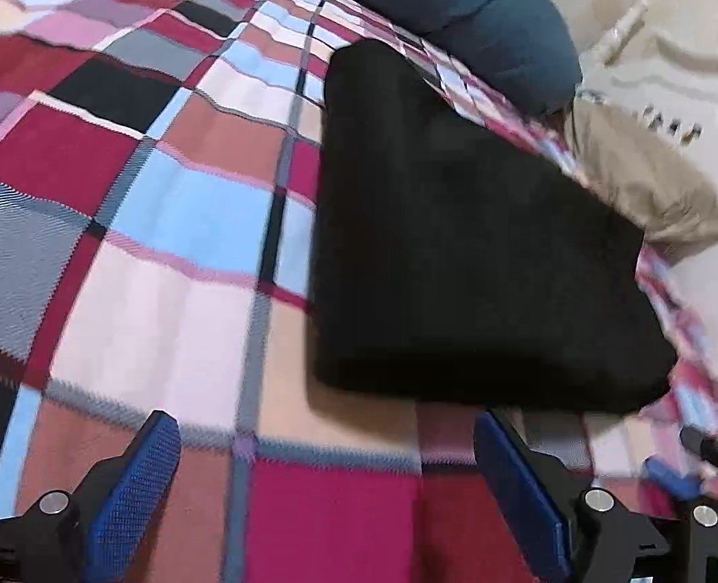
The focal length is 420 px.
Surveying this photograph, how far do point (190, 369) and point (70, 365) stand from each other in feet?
0.13

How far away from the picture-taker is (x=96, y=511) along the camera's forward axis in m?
0.06

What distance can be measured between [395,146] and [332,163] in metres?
0.03

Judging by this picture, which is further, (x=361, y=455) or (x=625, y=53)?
(x=625, y=53)

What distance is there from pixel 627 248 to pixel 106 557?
377 millimetres

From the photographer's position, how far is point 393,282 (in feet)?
0.46

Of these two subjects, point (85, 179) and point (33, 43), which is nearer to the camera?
point (85, 179)

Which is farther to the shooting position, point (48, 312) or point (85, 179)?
point (85, 179)

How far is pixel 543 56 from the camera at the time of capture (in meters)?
0.70

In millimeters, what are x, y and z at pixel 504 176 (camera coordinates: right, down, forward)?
(85, -66, 228)

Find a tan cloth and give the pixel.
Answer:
(644, 179)

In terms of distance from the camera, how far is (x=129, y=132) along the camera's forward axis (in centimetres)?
16.3

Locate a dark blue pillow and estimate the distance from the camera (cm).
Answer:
(466, 8), 65.6 cm

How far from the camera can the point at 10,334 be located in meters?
0.09

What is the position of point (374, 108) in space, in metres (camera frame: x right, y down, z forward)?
(0.009, -0.095, 0.203)

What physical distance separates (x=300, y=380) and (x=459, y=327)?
0.191 feet

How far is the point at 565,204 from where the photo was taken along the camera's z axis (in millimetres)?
264

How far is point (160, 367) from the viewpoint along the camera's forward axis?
11.8cm

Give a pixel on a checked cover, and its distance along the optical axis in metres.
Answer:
(83, 227), 0.126 metres

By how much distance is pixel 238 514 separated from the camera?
10.6cm
